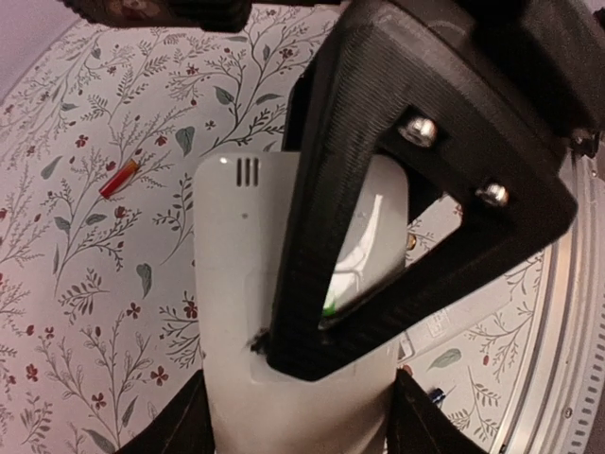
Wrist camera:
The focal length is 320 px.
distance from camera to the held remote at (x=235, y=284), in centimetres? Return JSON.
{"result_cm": 7.7}

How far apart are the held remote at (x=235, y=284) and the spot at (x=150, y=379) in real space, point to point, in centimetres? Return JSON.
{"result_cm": 19.1}

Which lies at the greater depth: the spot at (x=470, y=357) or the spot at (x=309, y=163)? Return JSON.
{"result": "spot at (x=470, y=357)"}

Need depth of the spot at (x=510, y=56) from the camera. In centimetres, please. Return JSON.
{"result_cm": 3.8}

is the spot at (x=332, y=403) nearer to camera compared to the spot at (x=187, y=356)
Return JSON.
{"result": true}

